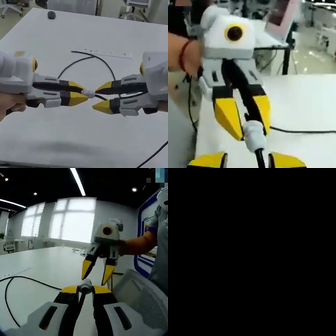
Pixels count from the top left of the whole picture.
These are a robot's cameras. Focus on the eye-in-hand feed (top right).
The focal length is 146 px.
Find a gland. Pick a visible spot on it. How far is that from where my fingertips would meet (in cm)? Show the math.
Where the fingertips would meet: at (246, 150), depth ~ 12.5 cm
Gland: at (253, 137), depth ~ 12.9 cm
Forward = object depth - fingertip depth = 12.9 - 12.5 = 0.4 cm
Right of the fingertips ~ 0.6 cm
Down from the fingertips ~ -1.2 cm
Straight-line distance = sqrt(forward**2 + right**2 + down**2) = sqrt(0.4**2 + 0.6**2 + (-1.2)**2) = 1.4 cm
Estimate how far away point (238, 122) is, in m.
0.14
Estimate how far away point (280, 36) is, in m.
0.61
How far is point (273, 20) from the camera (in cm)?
73.1
